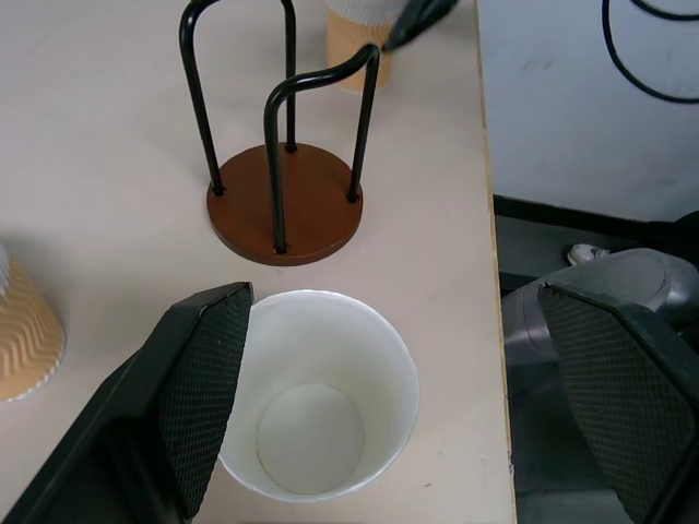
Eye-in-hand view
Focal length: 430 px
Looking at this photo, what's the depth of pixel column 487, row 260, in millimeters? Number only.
290
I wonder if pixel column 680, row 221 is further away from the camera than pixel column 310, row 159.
yes
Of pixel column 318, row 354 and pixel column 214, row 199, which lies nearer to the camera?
pixel column 318, row 354
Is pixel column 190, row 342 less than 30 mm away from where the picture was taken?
no
